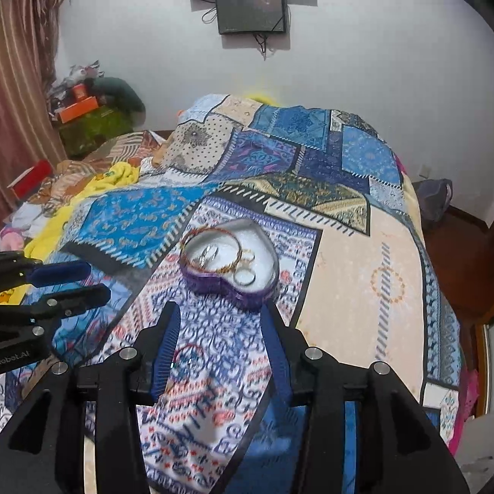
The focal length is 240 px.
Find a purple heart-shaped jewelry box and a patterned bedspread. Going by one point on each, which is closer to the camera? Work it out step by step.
Purple heart-shaped jewelry box: pixel (230, 287), depth ≈ 21.4 cm
Patterned bedspread: pixel (339, 265), depth ≈ 25.8 cm
Compare the depths: 21.4 < 25.8
Closer to the camera: purple heart-shaped jewelry box
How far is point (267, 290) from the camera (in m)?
0.21
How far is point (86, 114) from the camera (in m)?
1.22
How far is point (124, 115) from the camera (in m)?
1.52
